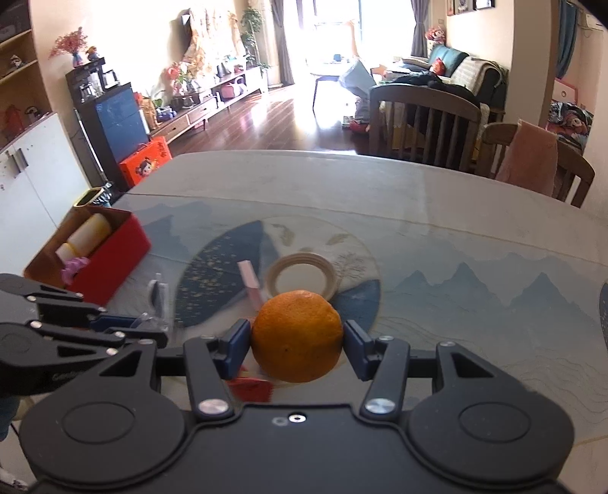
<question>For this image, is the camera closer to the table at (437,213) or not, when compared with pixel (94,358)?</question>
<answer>no</answer>
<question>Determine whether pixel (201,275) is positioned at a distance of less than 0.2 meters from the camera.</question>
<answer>no</answer>
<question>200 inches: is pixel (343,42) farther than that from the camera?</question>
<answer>no</answer>
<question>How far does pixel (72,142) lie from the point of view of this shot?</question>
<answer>It's about 1585 millimeters away.</answer>
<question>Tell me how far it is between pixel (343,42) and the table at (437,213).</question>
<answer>I'd say 4637 millimeters.</answer>
